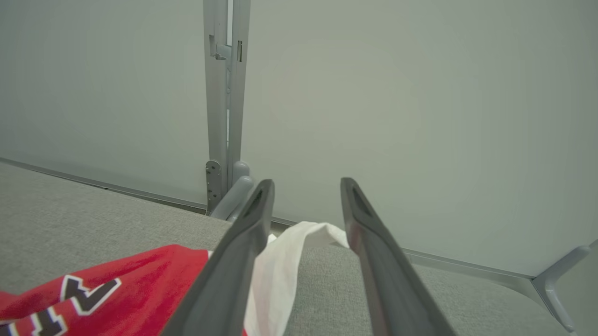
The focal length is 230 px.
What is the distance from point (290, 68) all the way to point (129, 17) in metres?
0.305

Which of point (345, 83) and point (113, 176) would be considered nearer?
point (345, 83)

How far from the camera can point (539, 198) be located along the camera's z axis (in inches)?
19.93

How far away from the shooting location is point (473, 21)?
35.8 centimetres

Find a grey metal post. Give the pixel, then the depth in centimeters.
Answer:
(221, 93), 46.3 centimeters

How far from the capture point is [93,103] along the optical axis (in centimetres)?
49.5

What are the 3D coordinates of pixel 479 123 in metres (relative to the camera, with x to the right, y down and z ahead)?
(0.353, -0.086, 0.439)

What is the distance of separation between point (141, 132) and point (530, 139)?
82.6cm

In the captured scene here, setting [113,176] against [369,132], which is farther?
[113,176]

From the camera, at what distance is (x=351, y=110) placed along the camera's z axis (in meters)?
0.457

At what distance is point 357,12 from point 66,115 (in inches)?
26.32

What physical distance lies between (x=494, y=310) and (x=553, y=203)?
0.451 m

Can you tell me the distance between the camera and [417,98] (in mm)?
430

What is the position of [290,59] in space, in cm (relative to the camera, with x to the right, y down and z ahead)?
(-1.3, -19.9, 42.1)

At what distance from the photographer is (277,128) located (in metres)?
0.495

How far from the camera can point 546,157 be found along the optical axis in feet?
1.496

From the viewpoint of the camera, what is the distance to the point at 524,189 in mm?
500

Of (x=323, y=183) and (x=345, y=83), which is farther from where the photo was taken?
(x=323, y=183)
